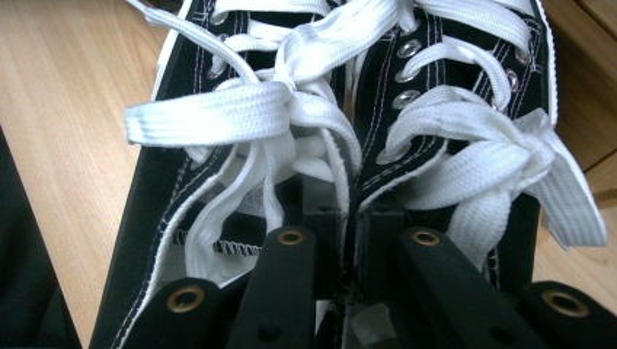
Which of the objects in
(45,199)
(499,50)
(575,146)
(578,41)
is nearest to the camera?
(499,50)

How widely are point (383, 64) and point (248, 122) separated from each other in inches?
2.53

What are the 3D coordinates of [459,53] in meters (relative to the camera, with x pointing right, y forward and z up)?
(0.053, 0.110, 0.042)

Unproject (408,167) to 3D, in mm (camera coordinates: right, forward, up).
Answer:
(29, 93, 2)

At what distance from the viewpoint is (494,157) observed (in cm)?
8.2

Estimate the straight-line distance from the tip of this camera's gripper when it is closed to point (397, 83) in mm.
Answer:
46

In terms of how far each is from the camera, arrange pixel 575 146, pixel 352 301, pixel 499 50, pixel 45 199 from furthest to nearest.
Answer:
pixel 575 146 > pixel 45 199 > pixel 499 50 > pixel 352 301

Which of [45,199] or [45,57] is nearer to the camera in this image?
[45,199]

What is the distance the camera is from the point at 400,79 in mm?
113

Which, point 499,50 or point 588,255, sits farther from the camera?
point 588,255

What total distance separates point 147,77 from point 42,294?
0.201m

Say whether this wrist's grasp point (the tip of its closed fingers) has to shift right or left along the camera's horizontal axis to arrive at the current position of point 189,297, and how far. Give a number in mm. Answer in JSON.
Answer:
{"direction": "left", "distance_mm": 31}

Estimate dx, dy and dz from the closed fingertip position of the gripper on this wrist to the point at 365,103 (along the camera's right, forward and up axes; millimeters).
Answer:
(13, 6, 33)

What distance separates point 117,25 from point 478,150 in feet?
1.061

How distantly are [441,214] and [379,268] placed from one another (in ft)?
0.087

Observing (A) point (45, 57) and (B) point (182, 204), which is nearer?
(B) point (182, 204)

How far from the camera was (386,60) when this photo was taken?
0.119 m

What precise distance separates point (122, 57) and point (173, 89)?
195mm

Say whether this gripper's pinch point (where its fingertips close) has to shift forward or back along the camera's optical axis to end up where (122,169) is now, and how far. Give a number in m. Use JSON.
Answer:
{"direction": "forward", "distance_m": 0.134}

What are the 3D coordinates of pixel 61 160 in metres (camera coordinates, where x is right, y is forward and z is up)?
(-0.193, 0.246, 0.011)

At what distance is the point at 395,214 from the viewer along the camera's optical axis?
0.079 metres

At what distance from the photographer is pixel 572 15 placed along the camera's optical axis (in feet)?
1.016

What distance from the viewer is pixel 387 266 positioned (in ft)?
0.257

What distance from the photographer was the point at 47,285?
0.866 ft

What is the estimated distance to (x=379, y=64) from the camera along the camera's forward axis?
0.120 meters

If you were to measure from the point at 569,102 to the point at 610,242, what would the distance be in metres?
0.122

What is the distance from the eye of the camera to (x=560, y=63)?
11.48 inches
